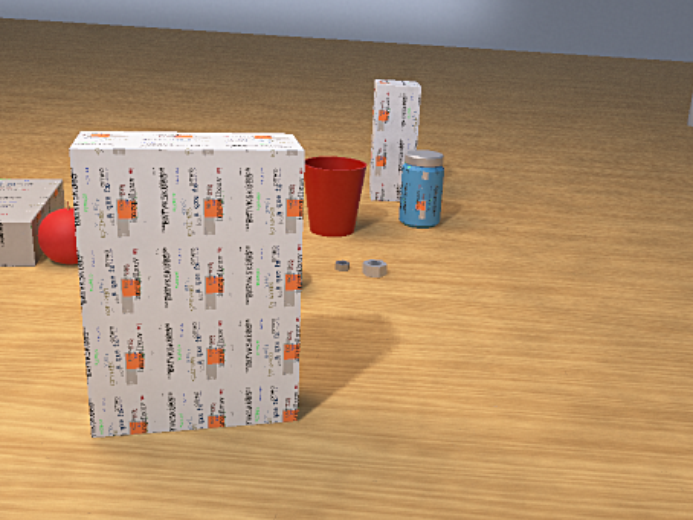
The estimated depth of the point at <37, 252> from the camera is 89.9 centimetres.
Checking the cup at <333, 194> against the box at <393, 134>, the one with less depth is the cup.
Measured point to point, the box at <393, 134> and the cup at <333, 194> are 23.3 centimetres apart.
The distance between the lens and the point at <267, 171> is 52.3 centimetres.
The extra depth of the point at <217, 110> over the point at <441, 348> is 129.7 centimetres.
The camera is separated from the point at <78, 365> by 67.0 centimetres.
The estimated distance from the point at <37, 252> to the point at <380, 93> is 55.3 centimetres.
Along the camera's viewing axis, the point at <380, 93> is 117.3 centimetres out.
